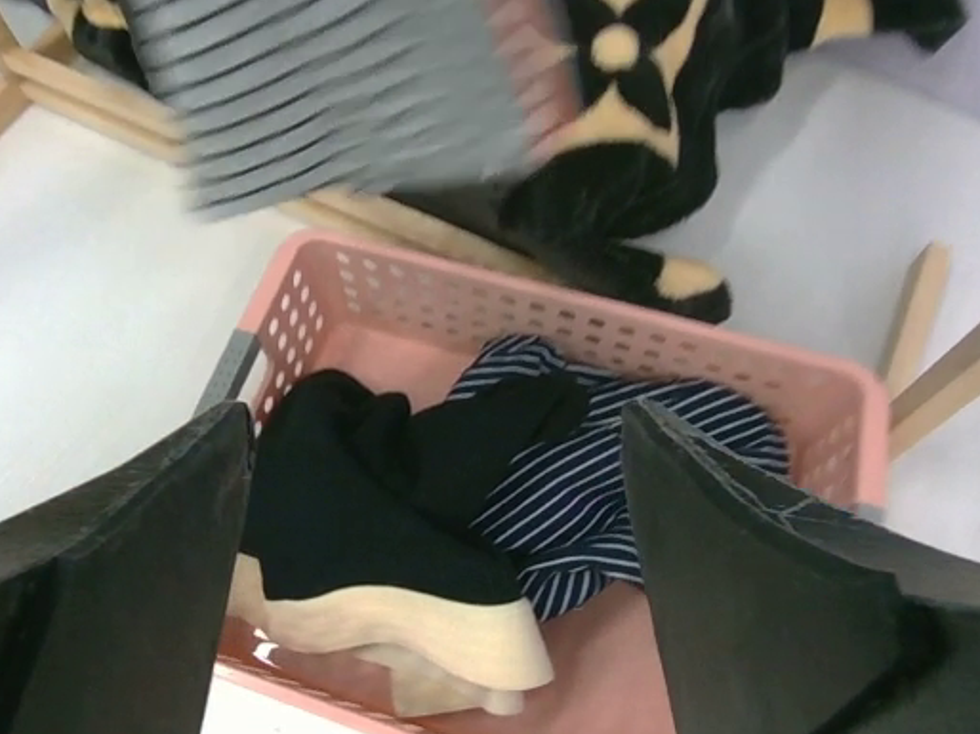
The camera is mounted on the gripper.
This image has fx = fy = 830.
<question>After rotating the photo 90 degrees counterclockwise, is the navy striped underwear at <599, 481> lower or higher than the black underwear at <353, 473>?</question>
<answer>higher</answer>
<question>If the navy striped underwear at <599, 481> slid into the black underwear at <353, 473>, which way would the black underwear at <353, 473> get knocked from the camera's view, right or left?</question>
<answer>left</answer>
